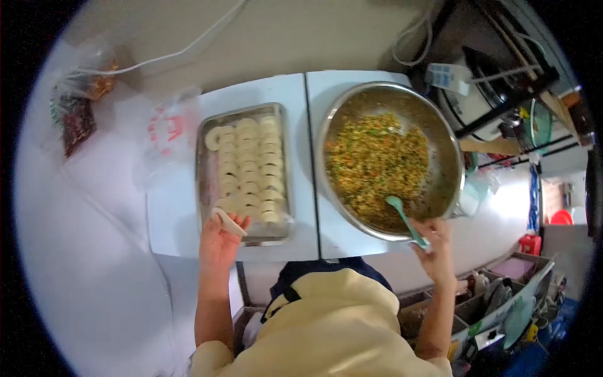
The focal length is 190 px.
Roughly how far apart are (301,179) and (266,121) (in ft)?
0.59

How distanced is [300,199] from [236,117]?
0.923ft

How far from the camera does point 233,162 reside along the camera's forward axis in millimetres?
479

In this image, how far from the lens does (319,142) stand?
14.55 inches

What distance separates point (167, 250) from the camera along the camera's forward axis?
534 mm

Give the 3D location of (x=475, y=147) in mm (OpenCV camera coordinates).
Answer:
(522, -146, 413)

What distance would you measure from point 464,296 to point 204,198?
1807 mm

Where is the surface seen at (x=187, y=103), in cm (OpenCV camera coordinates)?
(-39.1, -30.0, 49.1)

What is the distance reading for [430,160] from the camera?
0.44 m

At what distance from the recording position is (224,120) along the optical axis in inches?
18.37

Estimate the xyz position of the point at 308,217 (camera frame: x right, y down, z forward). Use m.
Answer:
(0.004, 0.057, 0.481)

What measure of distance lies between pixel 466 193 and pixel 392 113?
1.10m

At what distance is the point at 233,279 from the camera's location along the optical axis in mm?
1198

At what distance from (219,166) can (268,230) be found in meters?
0.22

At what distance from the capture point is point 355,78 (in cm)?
48.9

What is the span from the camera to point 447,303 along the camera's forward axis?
0.852 feet

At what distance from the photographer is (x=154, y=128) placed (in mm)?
458
